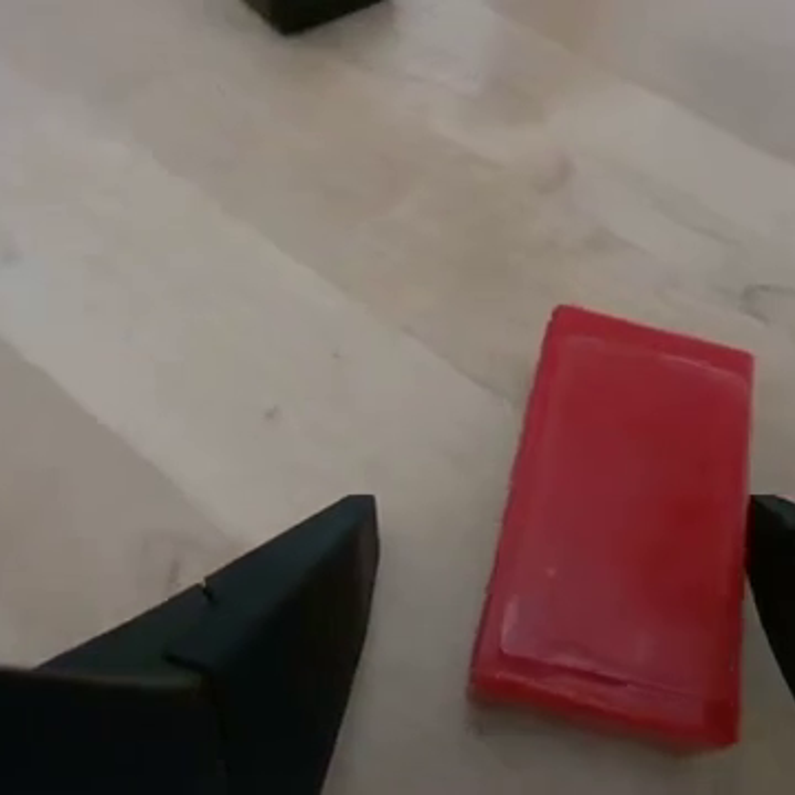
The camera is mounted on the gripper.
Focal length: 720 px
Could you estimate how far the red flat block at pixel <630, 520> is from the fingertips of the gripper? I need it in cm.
1.2

